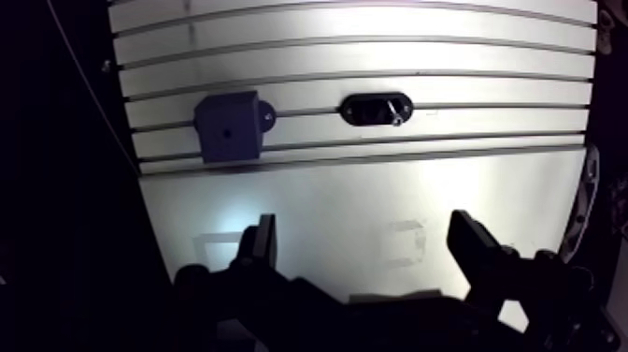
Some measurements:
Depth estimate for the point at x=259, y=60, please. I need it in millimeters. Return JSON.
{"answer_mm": 469}
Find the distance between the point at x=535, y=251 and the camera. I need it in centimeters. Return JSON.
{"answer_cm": 60.8}
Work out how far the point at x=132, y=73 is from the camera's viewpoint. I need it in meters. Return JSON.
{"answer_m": 0.469}
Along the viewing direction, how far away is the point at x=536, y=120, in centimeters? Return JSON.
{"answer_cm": 50.5}
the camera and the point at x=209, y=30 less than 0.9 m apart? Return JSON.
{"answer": true}
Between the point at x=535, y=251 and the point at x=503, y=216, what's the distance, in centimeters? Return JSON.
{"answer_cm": 14.3}
